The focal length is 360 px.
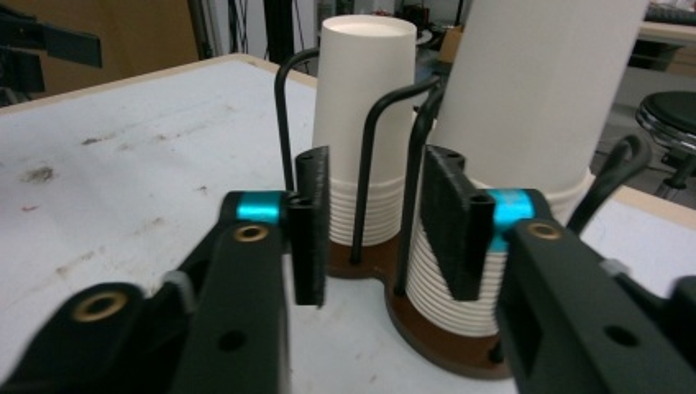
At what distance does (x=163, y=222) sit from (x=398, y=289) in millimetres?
195

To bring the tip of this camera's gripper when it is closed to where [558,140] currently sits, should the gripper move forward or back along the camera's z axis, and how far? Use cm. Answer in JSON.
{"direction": "forward", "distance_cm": 2.0}

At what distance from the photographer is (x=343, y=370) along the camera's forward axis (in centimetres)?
19.6

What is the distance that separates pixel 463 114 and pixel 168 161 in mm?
311

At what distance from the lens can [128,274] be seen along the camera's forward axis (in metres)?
0.243

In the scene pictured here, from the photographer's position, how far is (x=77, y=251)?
0.258 meters

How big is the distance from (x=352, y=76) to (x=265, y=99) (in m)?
0.325

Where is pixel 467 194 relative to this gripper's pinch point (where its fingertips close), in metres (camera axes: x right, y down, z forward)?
(0.019, -0.007, -0.029)

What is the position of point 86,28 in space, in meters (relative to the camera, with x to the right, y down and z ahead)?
(-1.110, -0.712, 1.503)

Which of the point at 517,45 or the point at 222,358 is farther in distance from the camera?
the point at 517,45

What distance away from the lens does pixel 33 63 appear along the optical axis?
0.711 feet

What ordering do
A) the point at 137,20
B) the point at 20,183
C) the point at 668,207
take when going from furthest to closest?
the point at 137,20 > the point at 668,207 > the point at 20,183

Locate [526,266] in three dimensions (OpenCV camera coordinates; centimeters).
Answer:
(3.4, 1.3, 6.7)

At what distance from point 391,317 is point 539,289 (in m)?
0.166

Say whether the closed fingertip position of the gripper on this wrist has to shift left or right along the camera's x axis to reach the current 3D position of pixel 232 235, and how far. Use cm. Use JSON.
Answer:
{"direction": "left", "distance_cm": 3.2}

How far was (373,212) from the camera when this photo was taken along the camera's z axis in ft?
0.794

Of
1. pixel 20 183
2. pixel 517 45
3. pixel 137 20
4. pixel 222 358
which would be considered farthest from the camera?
pixel 137 20

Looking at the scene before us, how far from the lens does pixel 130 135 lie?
399 millimetres

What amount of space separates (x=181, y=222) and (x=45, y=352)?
259mm

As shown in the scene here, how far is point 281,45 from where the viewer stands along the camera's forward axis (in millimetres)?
1451

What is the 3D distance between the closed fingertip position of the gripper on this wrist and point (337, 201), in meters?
0.131

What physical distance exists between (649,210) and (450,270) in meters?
0.374

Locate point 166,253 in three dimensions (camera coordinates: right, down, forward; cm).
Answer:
(-13.2, 4.2, 25.9)

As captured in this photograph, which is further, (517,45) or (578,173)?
(578,173)

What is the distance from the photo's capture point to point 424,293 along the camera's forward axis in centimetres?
20.3

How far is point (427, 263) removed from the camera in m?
0.193

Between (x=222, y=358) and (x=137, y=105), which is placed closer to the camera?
(x=222, y=358)
